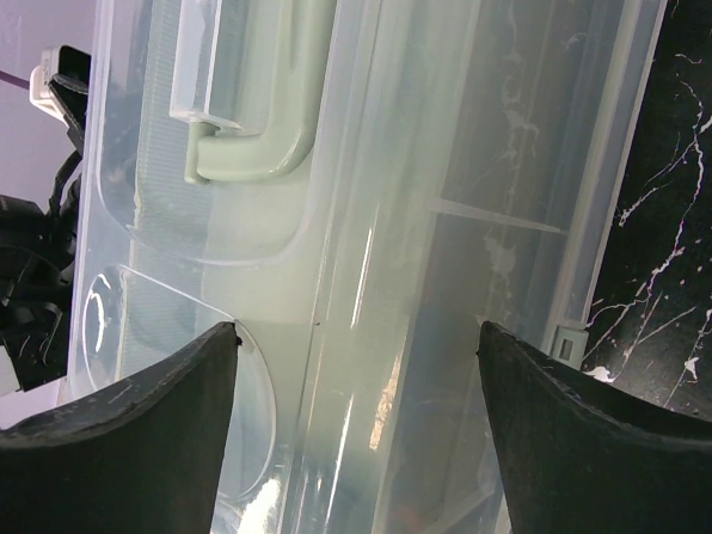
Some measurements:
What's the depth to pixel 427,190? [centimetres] Estimated at 11.9 cm.
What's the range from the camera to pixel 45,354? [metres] About 0.366 m.
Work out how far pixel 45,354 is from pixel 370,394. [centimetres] Straight line: 34.6 cm.
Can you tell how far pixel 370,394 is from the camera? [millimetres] Roughly 125 mm.
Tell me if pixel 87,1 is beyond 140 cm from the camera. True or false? False.
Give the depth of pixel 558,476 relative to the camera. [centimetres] About 8.7 cm from the camera.
